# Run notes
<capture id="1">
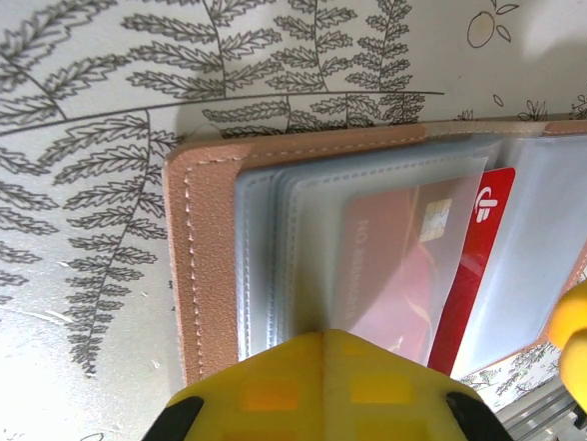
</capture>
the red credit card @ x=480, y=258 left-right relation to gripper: Right
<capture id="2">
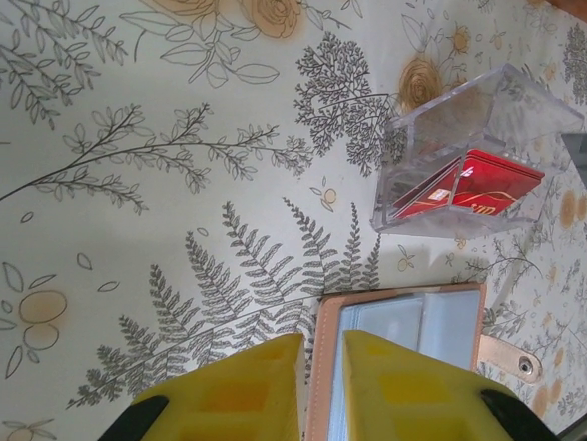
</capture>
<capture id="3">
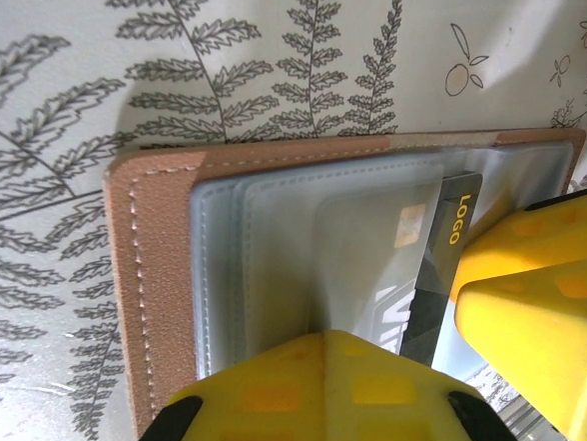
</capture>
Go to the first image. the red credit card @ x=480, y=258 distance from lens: 118 millimetres
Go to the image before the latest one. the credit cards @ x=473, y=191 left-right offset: Right by 85 millimetres
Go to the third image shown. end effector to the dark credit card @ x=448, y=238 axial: 26 millimetres
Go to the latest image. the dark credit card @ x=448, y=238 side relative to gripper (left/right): Right
